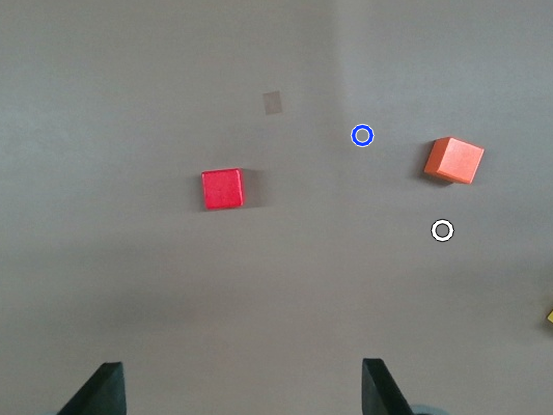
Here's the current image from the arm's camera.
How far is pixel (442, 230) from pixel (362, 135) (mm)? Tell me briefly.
The distance from pixel (442, 230) to pixel (362, 135) is 182 mm.
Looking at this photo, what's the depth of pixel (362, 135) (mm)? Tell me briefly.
Pixel (362, 135) has a depth from the camera of 569 mm.
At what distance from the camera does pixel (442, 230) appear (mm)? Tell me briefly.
The picture puts pixel (442, 230) at a depth of 585 mm.
